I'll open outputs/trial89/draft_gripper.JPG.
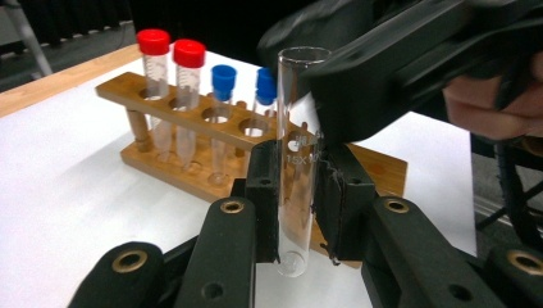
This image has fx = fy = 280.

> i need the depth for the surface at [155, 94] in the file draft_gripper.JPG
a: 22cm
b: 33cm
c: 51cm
a
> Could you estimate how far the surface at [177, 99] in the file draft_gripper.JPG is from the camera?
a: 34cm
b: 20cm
b
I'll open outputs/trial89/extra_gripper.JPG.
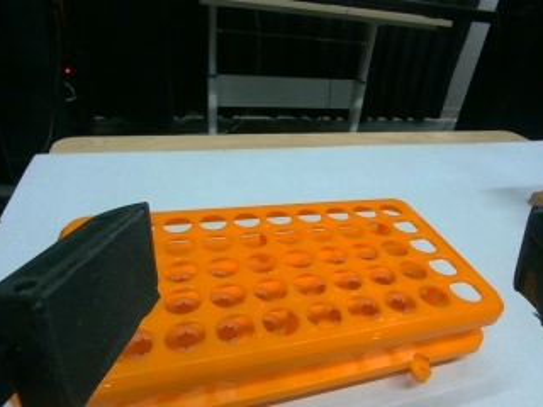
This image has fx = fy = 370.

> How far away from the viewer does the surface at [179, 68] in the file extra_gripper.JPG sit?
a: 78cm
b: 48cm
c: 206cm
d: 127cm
c
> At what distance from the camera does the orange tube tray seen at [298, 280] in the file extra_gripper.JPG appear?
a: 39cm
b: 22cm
b
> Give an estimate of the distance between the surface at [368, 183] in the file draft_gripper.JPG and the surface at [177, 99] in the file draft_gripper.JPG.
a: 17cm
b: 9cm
a
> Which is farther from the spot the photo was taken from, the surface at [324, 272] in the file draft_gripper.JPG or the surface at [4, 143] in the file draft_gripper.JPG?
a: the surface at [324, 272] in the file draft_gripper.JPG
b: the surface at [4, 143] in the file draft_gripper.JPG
b
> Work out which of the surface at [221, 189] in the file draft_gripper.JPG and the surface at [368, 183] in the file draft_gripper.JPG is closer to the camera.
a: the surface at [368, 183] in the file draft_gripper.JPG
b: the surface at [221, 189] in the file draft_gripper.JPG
a
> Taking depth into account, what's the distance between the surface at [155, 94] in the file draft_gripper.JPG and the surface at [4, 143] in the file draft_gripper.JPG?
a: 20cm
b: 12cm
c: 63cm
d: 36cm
a
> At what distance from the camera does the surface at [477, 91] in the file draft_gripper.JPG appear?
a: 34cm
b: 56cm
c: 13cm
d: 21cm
c
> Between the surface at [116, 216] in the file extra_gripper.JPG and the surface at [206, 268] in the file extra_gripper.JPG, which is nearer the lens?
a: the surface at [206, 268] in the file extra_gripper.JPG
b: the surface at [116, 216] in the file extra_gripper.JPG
b
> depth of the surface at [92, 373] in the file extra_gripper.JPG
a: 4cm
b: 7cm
b
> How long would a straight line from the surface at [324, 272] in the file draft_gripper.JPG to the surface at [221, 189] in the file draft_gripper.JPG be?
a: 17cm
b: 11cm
b
